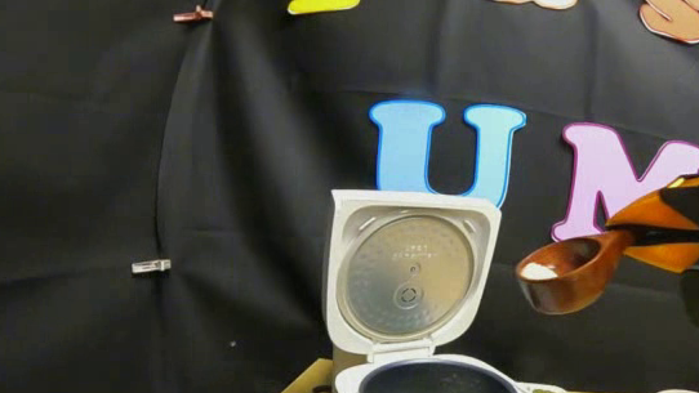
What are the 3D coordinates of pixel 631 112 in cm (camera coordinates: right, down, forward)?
(59.1, -25.3, 74.4)

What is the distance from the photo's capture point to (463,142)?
85.7 centimetres

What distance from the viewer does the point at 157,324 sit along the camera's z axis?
2.922 feet

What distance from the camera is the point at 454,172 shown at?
857mm

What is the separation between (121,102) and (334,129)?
504 millimetres

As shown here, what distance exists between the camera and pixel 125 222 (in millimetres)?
845

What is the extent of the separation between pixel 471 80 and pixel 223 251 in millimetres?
708

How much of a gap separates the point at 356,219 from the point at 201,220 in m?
0.578

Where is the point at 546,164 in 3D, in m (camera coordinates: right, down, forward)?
(0.406, -0.095, 0.806)

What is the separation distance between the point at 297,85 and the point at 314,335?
0.670 m

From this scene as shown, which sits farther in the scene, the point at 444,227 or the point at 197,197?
the point at 197,197

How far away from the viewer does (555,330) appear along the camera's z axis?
740 millimetres

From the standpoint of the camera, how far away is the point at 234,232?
37.24 inches

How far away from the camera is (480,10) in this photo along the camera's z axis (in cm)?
86.2

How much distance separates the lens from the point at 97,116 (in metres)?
0.768

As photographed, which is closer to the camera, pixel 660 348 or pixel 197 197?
pixel 660 348

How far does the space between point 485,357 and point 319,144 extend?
2.128 ft

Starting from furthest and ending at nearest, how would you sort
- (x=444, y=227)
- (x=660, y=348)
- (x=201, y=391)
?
(x=201, y=391) > (x=660, y=348) > (x=444, y=227)

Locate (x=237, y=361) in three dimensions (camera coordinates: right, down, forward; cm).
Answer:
(-29.0, 43.9, 91.4)

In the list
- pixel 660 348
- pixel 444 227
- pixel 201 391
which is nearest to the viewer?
pixel 444 227

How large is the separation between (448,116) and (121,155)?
721 mm

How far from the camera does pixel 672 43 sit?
2.343 feet

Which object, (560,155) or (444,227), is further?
(560,155)
